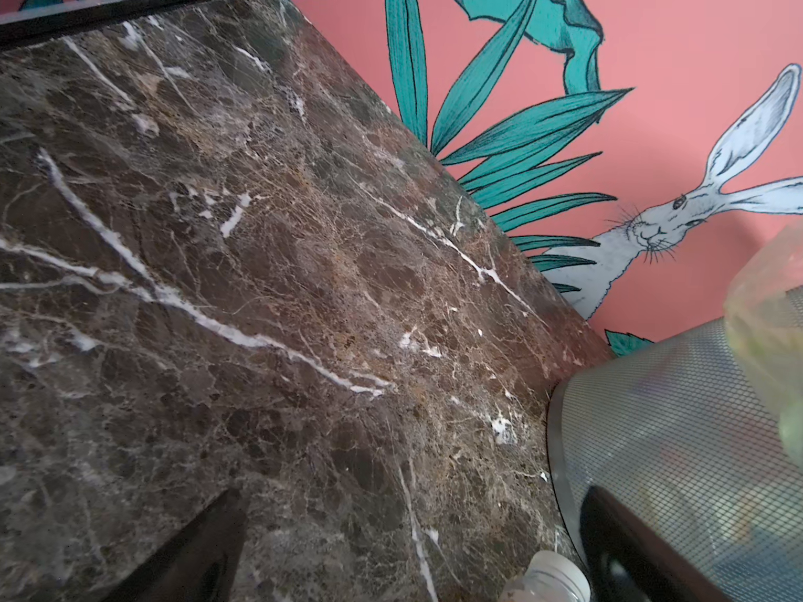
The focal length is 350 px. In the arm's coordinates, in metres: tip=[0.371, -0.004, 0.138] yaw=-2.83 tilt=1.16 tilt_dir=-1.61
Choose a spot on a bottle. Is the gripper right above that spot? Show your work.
Bottle: at (543, 600)
Spot straight below the gripper: (251, 527)
Offset right in the image ≈ 0.166 m
Offset up in the image ≈ -0.033 m
Image right, in the arm's axes = (cos(yaw), sin(yaw)) = (cos(-2.83), sin(-2.83)) = (-0.952, -0.307)
Image up, in the arm's axes = (-sin(yaw), cos(yaw)) = (0.307, -0.952)
Move = offset right × image right + offset up × image up = 0.166 × (-0.952, -0.307) + (-0.033) × (0.307, -0.952) = (-0.168, -0.020) m
Goal = tip + move = (0.371, -0.004) + (-0.168, -0.020) = (0.203, -0.024) m
Distance to move = √((-0.168)² + (-0.020)²) = 0.169 m
Lined up (within 0.02 m)? 0.169 ≥ 0.02, so no
